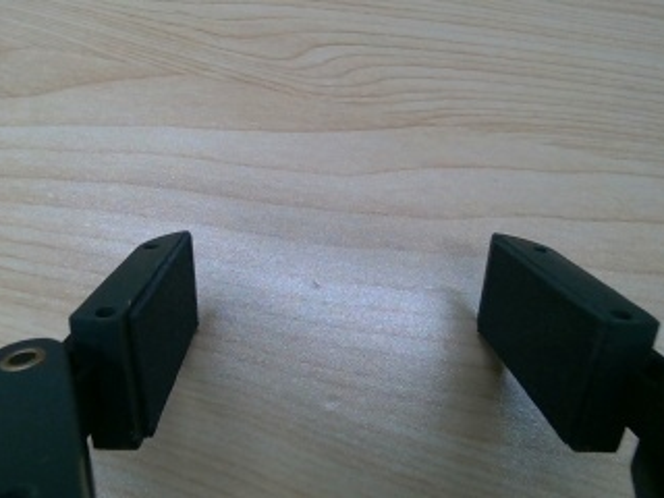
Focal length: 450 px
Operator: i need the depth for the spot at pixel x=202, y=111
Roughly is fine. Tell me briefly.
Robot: I'd estimate 13 centimetres.
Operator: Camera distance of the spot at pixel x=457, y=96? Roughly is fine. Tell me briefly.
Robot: It's about 14 centimetres away.
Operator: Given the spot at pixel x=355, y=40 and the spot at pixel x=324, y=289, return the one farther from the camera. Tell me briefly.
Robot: The spot at pixel x=355, y=40 is further.
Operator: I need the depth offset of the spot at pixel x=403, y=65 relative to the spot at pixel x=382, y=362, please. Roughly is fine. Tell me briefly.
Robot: 5 centimetres behind.
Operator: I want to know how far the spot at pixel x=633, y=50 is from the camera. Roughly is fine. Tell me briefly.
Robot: Approximately 16 centimetres.
